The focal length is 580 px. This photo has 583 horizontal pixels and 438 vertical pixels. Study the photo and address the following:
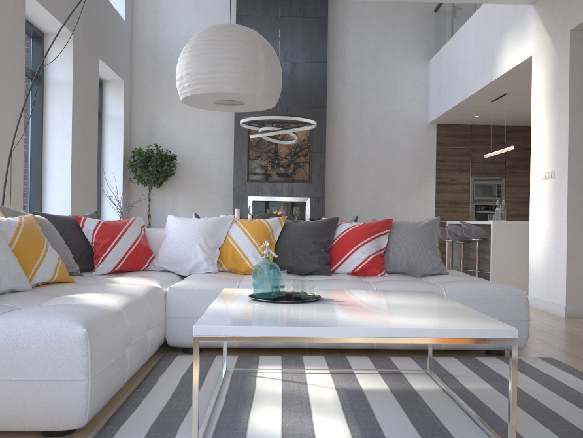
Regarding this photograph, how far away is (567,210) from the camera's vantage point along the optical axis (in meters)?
5.03

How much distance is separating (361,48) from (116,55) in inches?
157

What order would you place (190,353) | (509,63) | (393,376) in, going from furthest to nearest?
(509,63) → (190,353) → (393,376)

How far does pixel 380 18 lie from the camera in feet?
32.2

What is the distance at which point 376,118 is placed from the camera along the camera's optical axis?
32.2 ft

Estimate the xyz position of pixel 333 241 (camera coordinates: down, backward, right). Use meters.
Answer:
(0.16, -4.13, 0.30)

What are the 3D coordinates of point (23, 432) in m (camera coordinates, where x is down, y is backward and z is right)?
(0.79, -2.15, -0.99)

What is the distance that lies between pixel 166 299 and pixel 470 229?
464cm

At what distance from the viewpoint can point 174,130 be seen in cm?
974

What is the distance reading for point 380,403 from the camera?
251 cm

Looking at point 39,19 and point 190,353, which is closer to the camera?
point 190,353

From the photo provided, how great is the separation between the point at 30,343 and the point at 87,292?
2.73 feet

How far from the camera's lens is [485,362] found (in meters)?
3.29

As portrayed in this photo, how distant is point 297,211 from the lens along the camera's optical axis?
25.0ft

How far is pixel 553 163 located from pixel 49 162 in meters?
5.55

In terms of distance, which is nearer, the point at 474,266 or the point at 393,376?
the point at 393,376

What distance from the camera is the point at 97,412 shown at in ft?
7.05

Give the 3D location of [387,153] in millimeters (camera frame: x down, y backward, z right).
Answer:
(-1107, -9820, 1635)

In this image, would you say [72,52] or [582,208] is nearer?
[582,208]

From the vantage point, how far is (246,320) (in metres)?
2.04

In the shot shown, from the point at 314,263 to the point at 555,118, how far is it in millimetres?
2871

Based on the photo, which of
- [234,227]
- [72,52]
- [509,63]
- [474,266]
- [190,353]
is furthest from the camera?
[474,266]

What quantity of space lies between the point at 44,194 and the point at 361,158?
16.7ft
